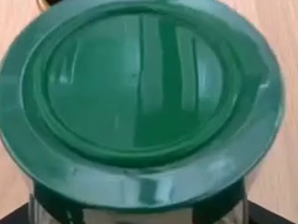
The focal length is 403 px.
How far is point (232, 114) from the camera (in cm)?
6.1
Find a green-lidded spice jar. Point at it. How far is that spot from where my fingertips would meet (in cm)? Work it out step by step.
Where the fingertips would meet: pixel (139, 213), depth ≈ 11.0 cm
Green-lidded spice jar: pixel (136, 78), depth ≈ 6.6 cm
Ahead = object depth − fingertip depth = 6.6 − 11.0 = -4.4 cm
Right of the fingertips ≈ -0.4 cm
Down from the fingertips ≈ -3.0 cm
Total distance = √(ahead² + right² + down²) = √((-4.4)² + (-0.4)² + (-3.0)²) = 5.3 cm
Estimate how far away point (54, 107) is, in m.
0.064
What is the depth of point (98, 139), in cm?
6.1
